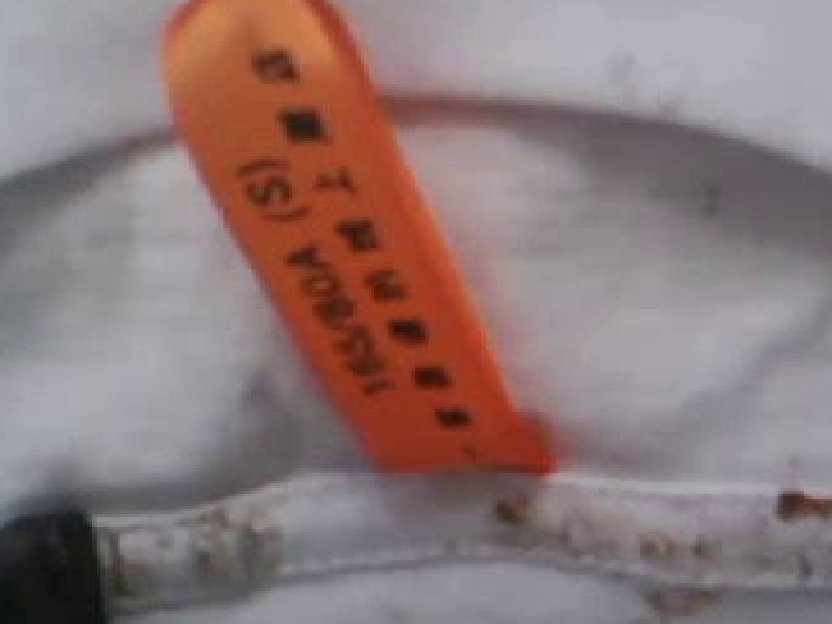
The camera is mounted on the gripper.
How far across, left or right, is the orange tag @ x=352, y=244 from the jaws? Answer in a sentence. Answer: For the fingers to line up with the orange tag @ x=352, y=244, the hand should shift 2.0 cm to the left.
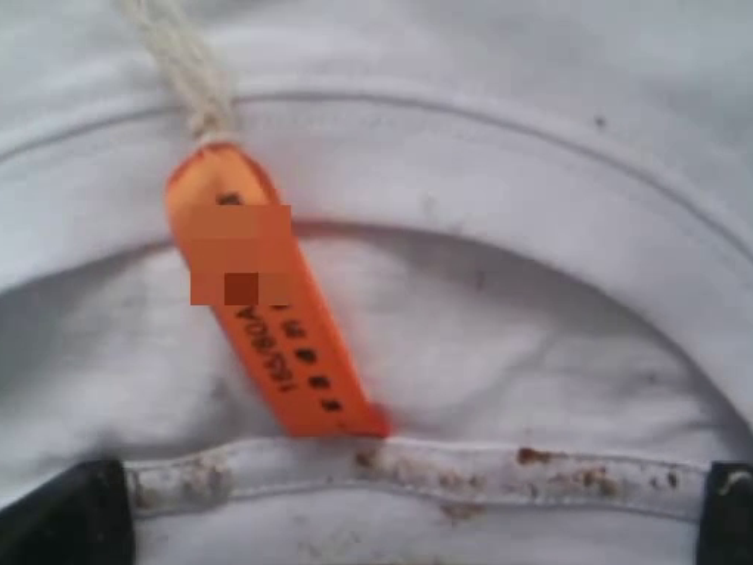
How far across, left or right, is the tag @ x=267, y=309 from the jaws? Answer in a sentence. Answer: For the fingers to line up with the tag @ x=267, y=309, the hand should shift 2.0 cm to the left.
